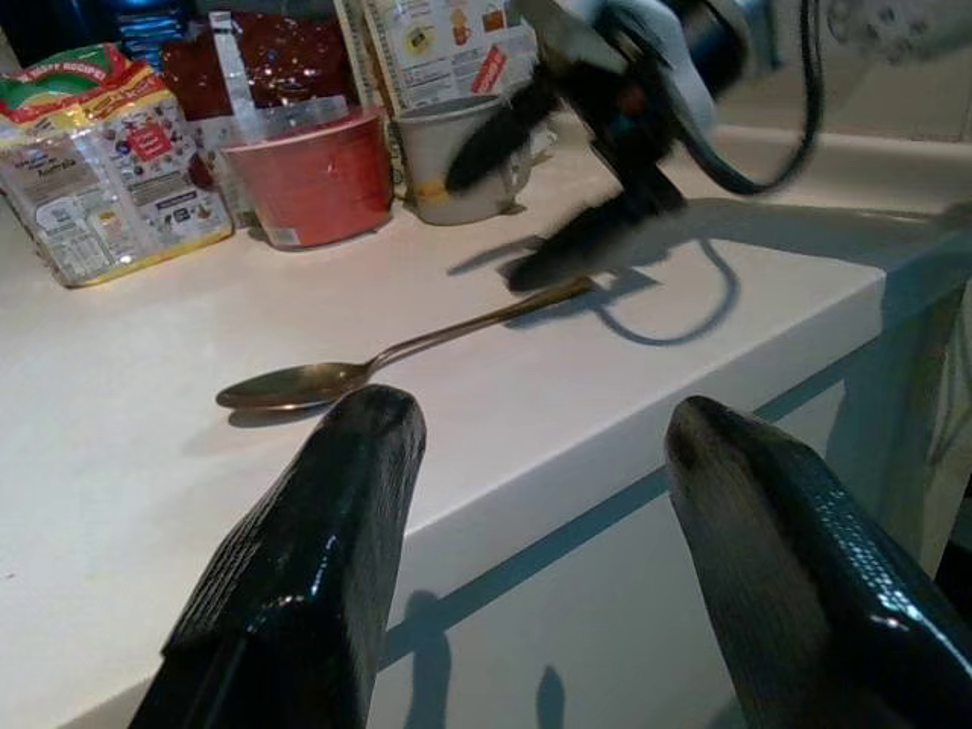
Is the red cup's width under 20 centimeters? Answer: yes
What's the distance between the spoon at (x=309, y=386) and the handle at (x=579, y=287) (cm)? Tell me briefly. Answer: Just about 14.7 centimeters.
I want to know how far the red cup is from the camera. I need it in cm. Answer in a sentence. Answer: It's 44.9 centimeters away.
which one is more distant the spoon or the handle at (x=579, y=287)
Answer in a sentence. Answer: The handle is the more distant one.
